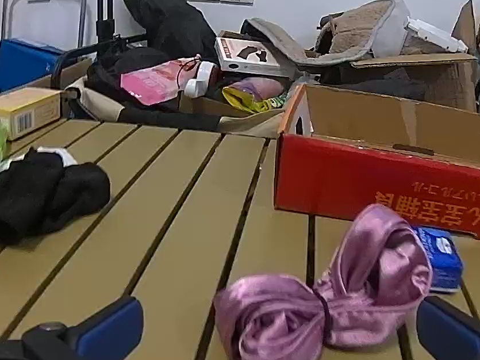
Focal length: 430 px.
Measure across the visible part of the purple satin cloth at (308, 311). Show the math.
True span ≈ 12.3 cm
Endpoints: (228, 357), (422, 247)
Span in pixels = √((422 - 228)² + (357 - 247)²) = 223 px
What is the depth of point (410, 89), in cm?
60.5
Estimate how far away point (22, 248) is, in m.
0.295
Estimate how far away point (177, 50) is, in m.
0.940
